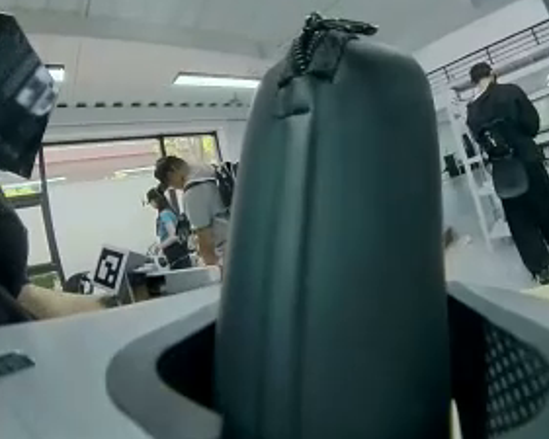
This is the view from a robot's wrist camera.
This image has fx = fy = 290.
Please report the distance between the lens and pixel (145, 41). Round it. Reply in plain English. Pixel (145, 41) is at a depth of 2.2 m.
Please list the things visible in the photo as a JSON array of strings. ["dark green zipped object", "people", "backpack", "black-and-white square marker", "windows", "ceiling lights", "shelving", "pale surface"]
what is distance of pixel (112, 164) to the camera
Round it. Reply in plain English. The distance between the lens and pixel (112, 164) is 4.0 m.
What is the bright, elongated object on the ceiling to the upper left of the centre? A ceiling light.
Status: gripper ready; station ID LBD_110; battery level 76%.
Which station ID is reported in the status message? LBD_110
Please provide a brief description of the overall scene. The photo shows a bright indoor room with white walls, ceiling lights and wide windows, seen from close to a pale surface. A large dark green object with a zip dominates the centre of the view. Several people are standing in the background, and shelving is visible on the right.
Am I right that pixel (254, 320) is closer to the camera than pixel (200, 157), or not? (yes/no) Yes.
